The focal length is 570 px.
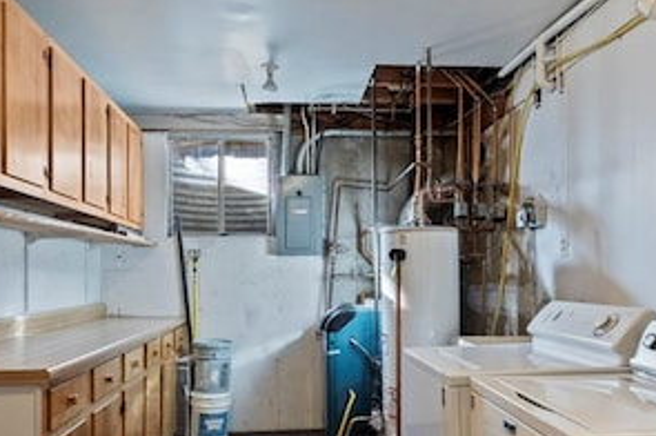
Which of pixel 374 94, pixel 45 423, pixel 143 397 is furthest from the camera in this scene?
pixel 374 94

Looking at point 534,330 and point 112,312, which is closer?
point 534,330

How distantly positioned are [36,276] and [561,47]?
3024 millimetres

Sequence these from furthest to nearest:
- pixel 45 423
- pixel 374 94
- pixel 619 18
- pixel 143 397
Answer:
pixel 374 94
pixel 143 397
pixel 619 18
pixel 45 423

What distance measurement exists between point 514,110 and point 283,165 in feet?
5.89

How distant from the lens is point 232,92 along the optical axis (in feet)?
13.1

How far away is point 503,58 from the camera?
335 centimetres

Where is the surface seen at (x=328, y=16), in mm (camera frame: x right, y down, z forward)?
(-2, -923, 2805)

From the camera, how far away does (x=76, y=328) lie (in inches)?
137

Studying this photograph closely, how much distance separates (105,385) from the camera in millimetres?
2414

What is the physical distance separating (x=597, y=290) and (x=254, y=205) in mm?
2690

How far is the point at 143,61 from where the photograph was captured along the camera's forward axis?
134 inches

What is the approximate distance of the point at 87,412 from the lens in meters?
2.19

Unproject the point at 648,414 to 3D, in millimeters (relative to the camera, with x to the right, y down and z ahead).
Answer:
(706, 439, 1231)

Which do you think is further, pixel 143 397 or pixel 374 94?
pixel 374 94

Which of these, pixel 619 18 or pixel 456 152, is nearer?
pixel 619 18

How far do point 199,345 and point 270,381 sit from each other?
0.71 metres

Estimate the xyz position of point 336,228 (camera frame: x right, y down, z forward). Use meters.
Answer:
(0.07, 0.10, 4.49)

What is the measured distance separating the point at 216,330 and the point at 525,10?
9.82 ft

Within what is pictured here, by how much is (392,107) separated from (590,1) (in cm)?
183

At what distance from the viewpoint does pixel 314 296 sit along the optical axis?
4410mm

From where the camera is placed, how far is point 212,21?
2.84 meters

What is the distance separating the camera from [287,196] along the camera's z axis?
437 cm
